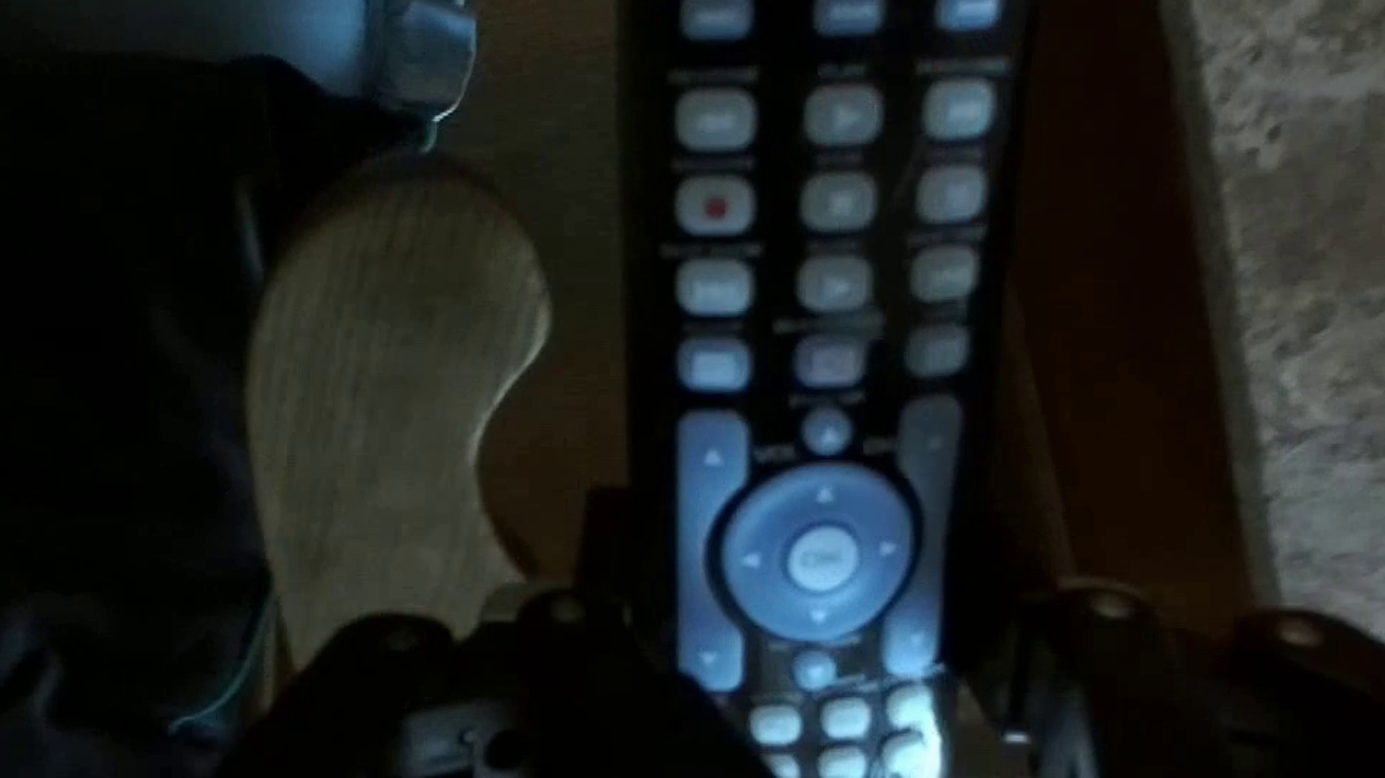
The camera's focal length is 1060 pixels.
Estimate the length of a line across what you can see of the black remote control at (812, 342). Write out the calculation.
Actual span: about 4.6 cm
Endpoints: (629, 342), (995, 342)
Span in the image = 995 - 629 = 366 px
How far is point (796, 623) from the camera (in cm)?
14.5
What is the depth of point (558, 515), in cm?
97.5
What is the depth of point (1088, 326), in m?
0.521
